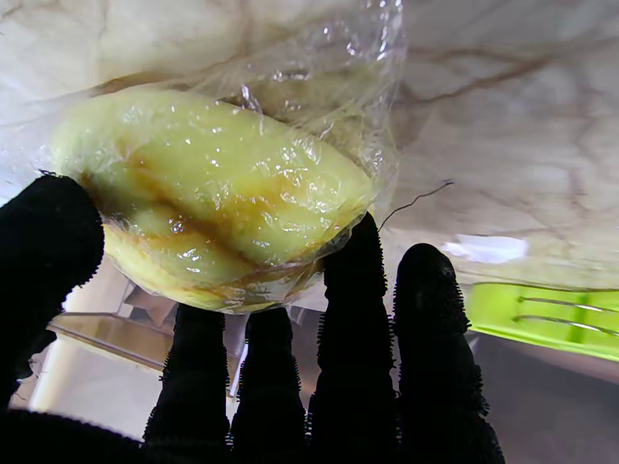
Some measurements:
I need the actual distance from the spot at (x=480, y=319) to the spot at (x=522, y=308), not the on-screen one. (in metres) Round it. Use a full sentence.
The spot at (x=480, y=319) and the spot at (x=522, y=308) sit about 0.03 m from each other.

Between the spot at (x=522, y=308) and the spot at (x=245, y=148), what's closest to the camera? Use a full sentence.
Comparing the spot at (x=522, y=308) with the spot at (x=245, y=148), the nearer to the camera is the spot at (x=245, y=148).

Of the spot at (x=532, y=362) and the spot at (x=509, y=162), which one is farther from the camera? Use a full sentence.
For the spot at (x=509, y=162) versus the spot at (x=532, y=362), the deeper object is the spot at (x=532, y=362).

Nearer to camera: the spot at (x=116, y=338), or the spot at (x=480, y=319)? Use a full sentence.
Depth-wise, of the spot at (x=116, y=338) and the spot at (x=480, y=319), the nearer is the spot at (x=480, y=319).

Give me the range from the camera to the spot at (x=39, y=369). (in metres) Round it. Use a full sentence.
In this image, the depth of the spot at (x=39, y=369) is roughly 0.97 m.

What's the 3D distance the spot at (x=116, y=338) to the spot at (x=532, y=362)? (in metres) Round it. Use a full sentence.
The spot at (x=532, y=362) lies at a distance from the spot at (x=116, y=338) of about 0.62 m.

